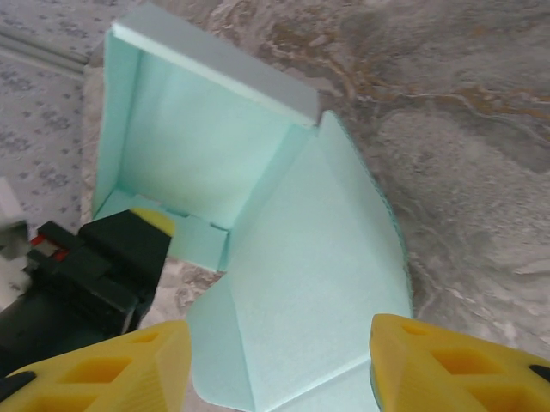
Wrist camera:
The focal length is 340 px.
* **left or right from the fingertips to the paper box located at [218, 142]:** left
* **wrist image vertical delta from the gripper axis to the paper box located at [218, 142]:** 1.5 centimetres up
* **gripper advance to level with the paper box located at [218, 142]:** 15.4 centimetres
